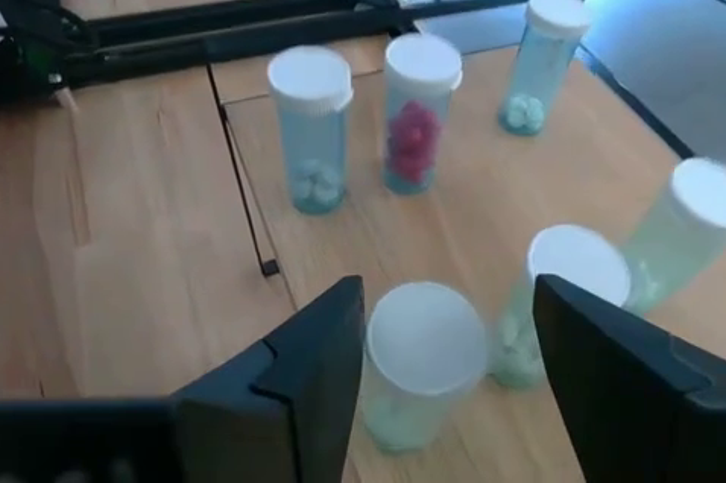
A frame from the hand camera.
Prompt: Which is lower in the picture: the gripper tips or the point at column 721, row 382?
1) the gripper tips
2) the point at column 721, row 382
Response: 2

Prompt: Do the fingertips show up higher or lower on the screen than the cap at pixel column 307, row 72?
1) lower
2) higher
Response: 1

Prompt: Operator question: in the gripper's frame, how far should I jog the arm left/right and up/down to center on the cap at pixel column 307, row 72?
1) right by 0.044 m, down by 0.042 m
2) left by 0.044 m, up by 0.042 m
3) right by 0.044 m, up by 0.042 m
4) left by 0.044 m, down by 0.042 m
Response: 2

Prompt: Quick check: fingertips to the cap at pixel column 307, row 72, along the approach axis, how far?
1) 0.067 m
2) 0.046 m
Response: 1

